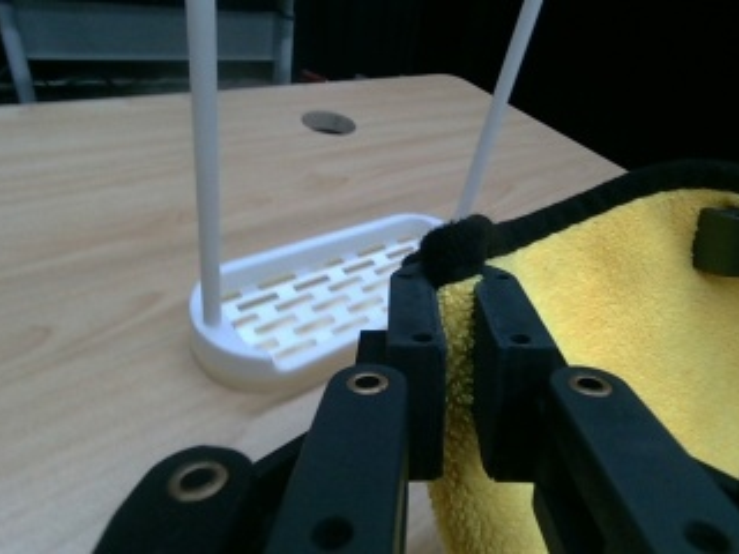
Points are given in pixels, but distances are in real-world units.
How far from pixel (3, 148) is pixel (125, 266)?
148 mm
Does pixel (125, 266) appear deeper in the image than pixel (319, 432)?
Yes
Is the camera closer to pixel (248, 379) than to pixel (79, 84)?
Yes
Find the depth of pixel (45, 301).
249 mm
